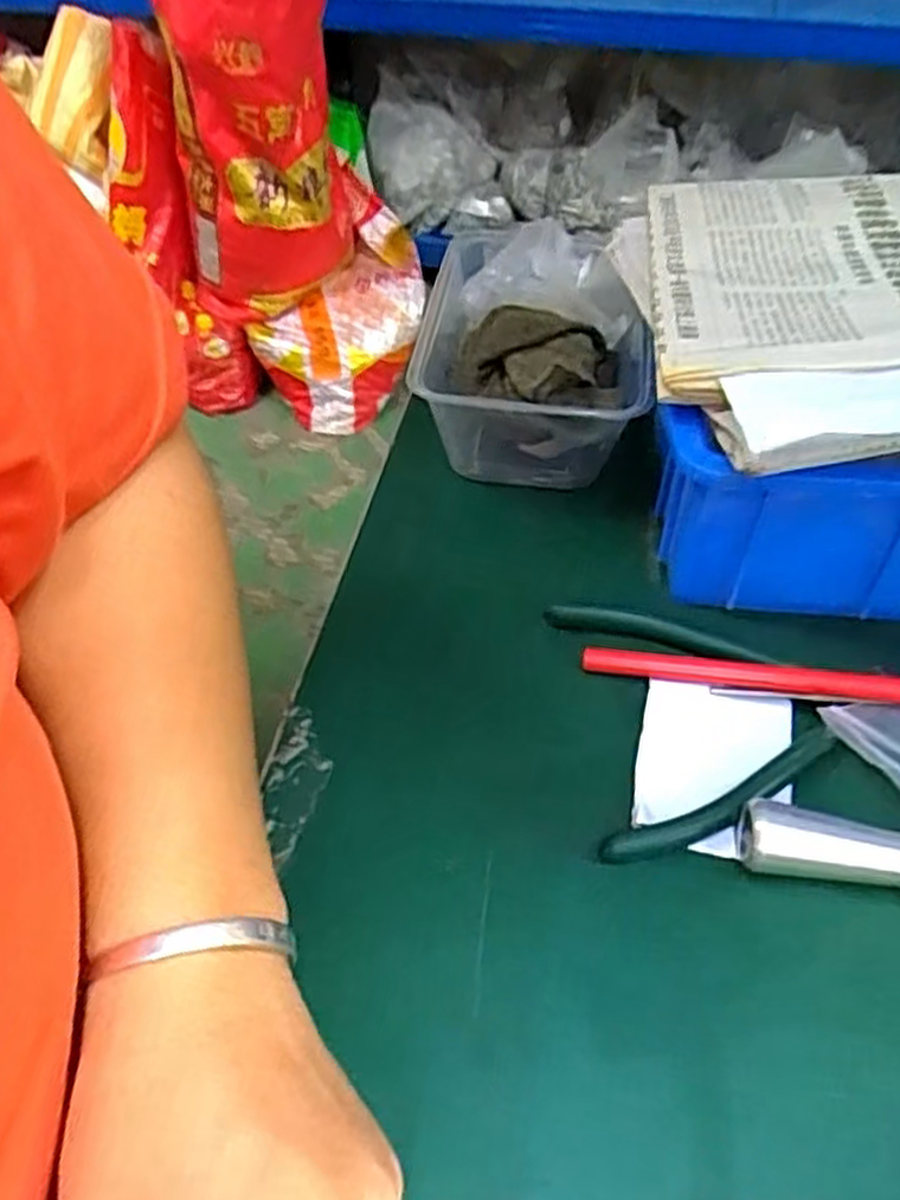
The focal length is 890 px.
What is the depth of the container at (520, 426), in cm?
45.5
